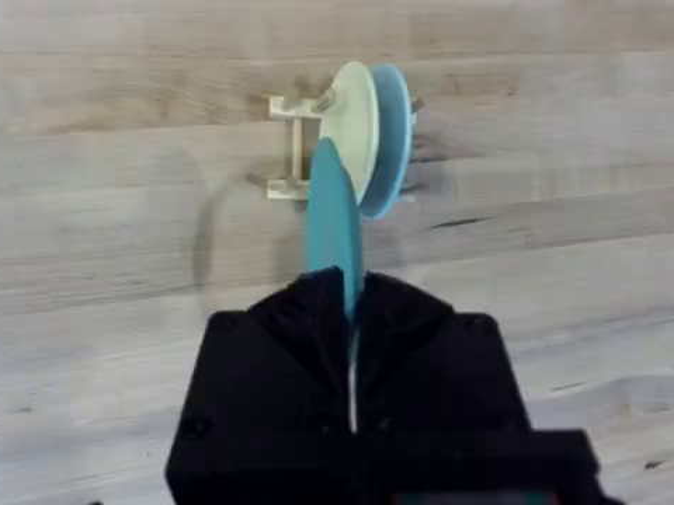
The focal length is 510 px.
Say the depth of the dish rack at (x=298, y=140).
(A) 42.8cm
(B) 62.6cm
A
i need the depth for the point at (x=486, y=229)
(A) 84.5cm
(B) 47.7cm
B
What's the depth of the point at (x=475, y=97) in this frame?
(A) 83.4cm
(B) 148.5cm
(C) 264.3cm
(D) 46.9cm
D
Range to the point at (x=270, y=178)?
(A) 10.4cm
(B) 21.2cm
(C) 43.5cm
C
